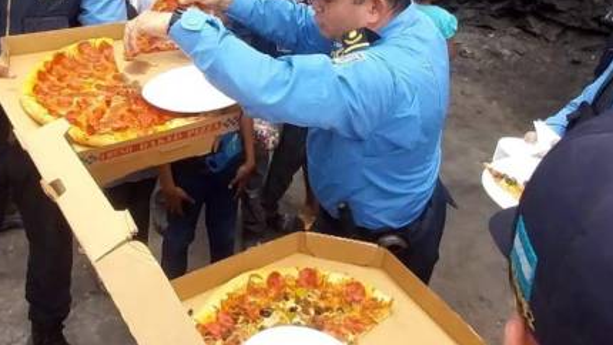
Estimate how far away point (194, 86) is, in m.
2.438
